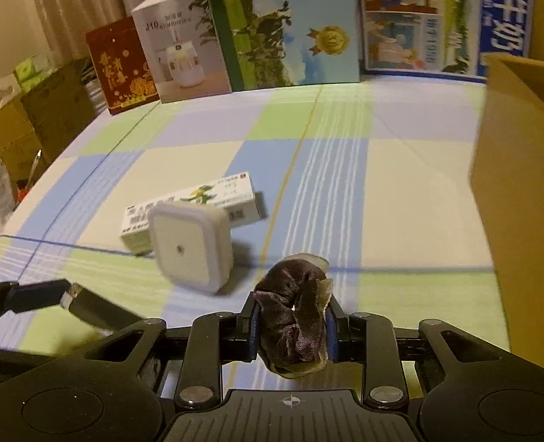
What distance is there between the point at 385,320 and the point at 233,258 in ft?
0.592

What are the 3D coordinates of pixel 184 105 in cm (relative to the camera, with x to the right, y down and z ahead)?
(-14.5, -18.9, 49.9)

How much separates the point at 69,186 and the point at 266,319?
413mm

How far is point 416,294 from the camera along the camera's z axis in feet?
0.673

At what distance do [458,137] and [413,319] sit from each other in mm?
237

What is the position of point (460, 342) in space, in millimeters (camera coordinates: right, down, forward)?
(51, 34, 74)

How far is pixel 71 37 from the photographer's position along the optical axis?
1.347 metres

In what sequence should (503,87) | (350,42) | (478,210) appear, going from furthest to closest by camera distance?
(350,42)
(478,210)
(503,87)

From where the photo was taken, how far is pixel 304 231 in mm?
266

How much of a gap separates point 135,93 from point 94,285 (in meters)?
0.396

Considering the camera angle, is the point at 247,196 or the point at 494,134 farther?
the point at 247,196

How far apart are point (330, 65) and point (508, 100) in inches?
12.72

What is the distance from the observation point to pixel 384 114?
37.4 centimetres

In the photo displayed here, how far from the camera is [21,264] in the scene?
30.8 cm

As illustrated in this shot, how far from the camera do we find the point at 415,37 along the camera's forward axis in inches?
15.72

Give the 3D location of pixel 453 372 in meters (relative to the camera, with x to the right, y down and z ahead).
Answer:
(0.040, 0.034, 0.058)

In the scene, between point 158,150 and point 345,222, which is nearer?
point 345,222

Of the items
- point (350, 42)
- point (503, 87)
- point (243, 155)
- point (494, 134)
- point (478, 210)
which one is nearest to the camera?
point (503, 87)

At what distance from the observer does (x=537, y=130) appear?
0.412 ft

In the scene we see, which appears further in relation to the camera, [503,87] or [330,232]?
[330,232]

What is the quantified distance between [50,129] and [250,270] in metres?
1.131

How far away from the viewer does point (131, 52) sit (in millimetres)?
467

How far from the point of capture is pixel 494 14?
321 mm
